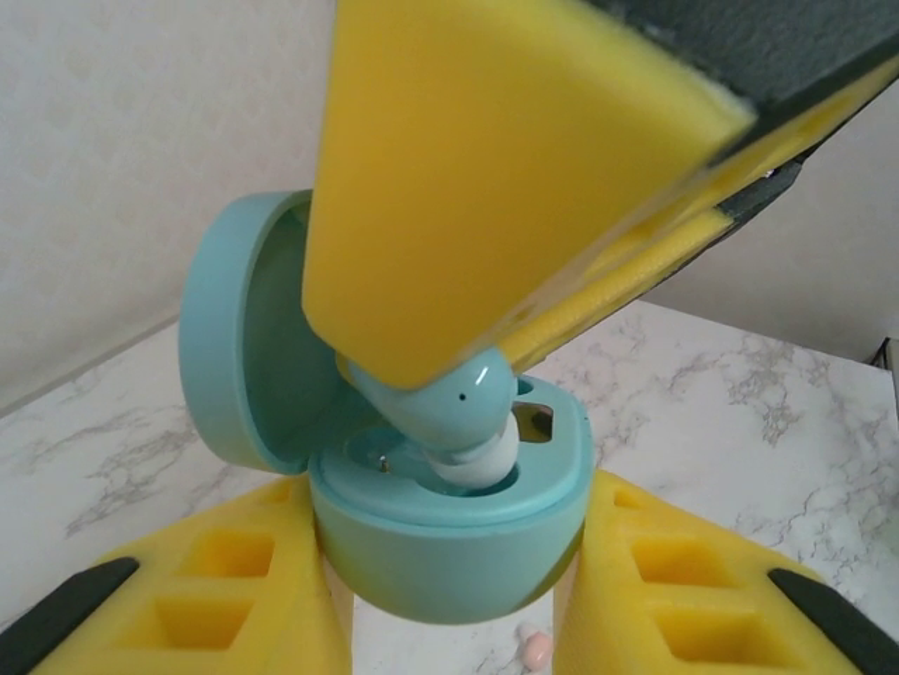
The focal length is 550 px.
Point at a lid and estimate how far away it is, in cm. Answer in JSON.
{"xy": [270, 400], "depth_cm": 8.1}
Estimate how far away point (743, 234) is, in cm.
65.5
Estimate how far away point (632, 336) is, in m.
0.622
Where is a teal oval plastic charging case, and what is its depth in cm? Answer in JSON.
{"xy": [431, 551], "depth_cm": 6.2}
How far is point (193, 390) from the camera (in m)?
0.067
